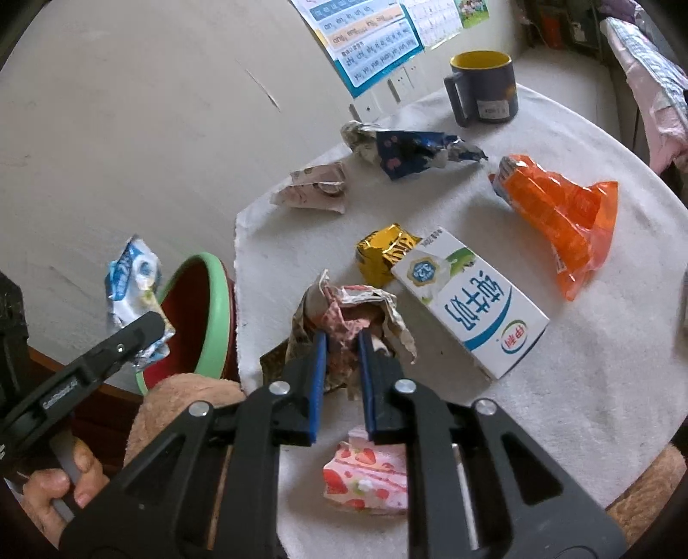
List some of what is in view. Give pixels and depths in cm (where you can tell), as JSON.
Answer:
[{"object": "bin", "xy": [207, 310]}, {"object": "pink carton", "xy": [314, 190], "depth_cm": 30.6}, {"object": "white-clothed table", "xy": [560, 388]}, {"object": "white milk carton", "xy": [468, 302], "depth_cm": 15.2}, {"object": "strawberry wrapper", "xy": [370, 477], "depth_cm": 12.4}, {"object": "dark blue wrapper", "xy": [408, 150], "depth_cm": 25.7}]

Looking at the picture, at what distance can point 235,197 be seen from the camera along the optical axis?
1.763ft

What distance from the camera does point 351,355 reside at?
0.373 ft

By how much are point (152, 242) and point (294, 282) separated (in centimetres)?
39.4

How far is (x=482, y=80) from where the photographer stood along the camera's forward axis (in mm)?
214

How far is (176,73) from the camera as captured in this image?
1.048ft

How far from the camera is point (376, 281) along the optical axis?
218mm

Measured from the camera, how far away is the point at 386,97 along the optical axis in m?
0.655

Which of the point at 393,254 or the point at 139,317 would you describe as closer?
the point at 139,317

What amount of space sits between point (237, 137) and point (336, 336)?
521 mm

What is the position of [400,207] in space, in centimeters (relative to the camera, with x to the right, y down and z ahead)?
(6.0, -6.5, 26.5)

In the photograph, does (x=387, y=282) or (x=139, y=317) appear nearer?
(x=139, y=317)

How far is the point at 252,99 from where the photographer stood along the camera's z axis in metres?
0.450

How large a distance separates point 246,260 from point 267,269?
5.0 centimetres

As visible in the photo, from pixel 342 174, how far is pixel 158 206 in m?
0.392

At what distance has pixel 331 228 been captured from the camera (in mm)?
297

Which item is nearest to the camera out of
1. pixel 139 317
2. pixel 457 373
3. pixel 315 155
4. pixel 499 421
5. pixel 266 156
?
pixel 499 421

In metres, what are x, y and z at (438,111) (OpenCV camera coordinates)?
(0.141, -0.233, 0.320)
